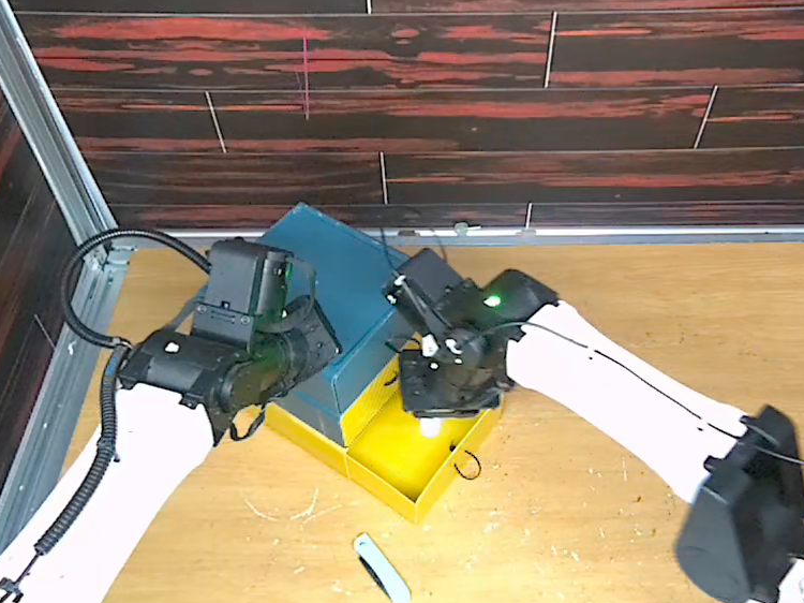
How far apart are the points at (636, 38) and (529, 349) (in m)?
0.551
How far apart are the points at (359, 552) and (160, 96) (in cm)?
65.4
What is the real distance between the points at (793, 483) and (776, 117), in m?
0.687
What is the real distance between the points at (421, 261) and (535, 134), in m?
0.469
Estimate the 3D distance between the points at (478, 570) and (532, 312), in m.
0.398
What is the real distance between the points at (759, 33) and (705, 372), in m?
0.443
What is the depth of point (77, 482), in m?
0.481
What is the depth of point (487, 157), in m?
1.147
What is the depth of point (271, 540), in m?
0.931
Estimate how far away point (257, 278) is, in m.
0.611
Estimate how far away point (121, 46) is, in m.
0.995
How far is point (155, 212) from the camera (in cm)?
124.6
